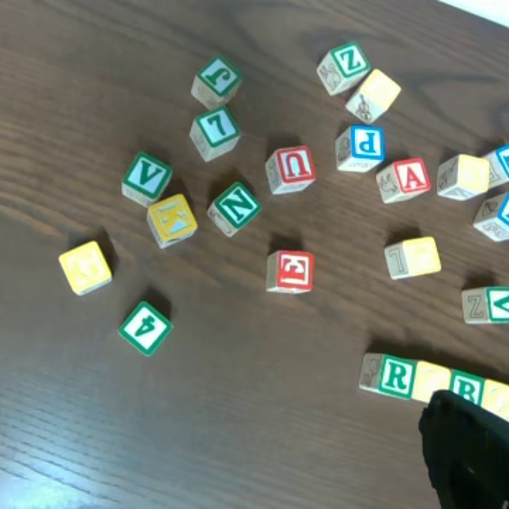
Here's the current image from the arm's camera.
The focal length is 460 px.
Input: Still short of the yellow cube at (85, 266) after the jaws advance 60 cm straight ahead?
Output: Nope
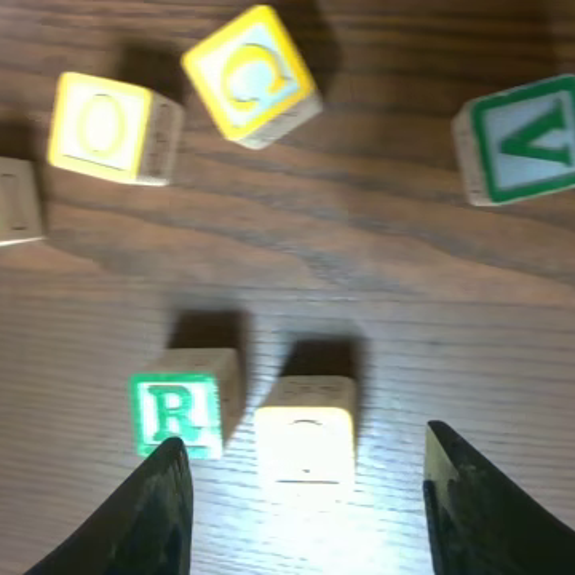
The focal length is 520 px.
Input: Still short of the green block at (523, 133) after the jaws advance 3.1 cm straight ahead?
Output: Yep
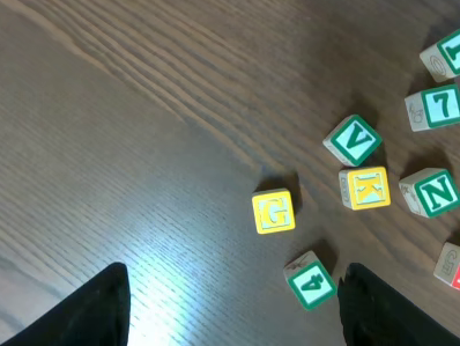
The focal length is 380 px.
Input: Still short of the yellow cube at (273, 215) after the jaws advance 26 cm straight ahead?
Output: Nope
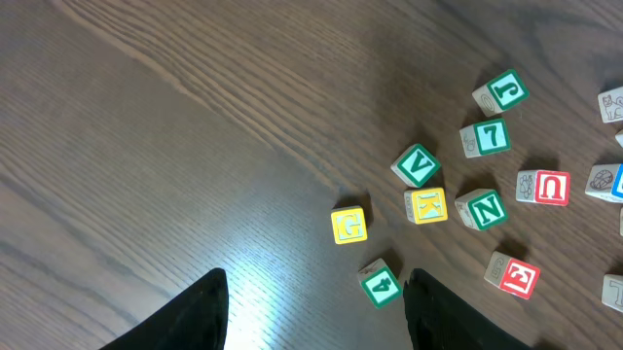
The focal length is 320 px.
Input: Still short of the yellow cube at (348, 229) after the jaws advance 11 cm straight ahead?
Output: Yep
